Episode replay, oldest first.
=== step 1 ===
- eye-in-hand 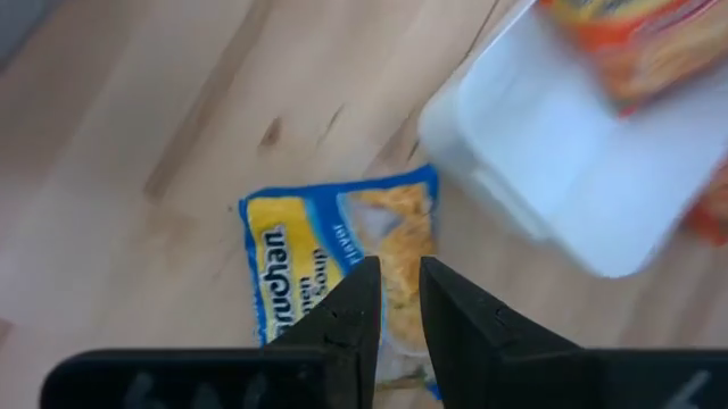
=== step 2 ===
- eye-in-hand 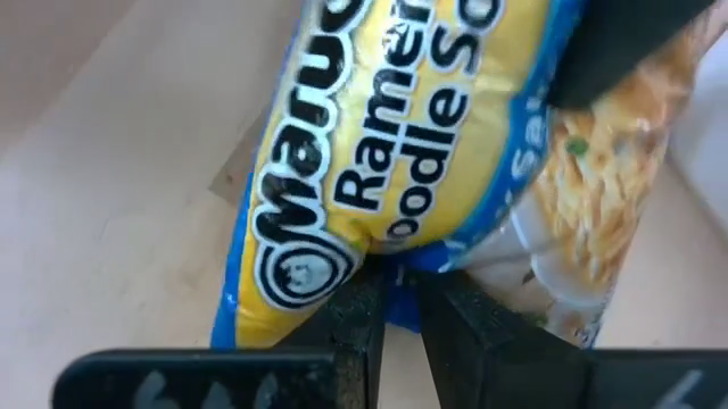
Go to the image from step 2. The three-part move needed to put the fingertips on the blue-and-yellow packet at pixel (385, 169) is 0.7cm left, 3.9cm up and 3.1cm back.
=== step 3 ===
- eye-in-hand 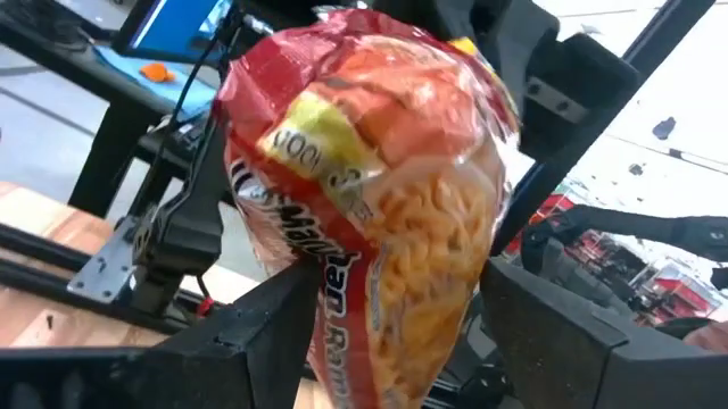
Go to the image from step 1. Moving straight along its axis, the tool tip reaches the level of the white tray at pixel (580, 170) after 16.4cm.
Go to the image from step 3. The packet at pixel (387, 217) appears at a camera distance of 8.4cm.
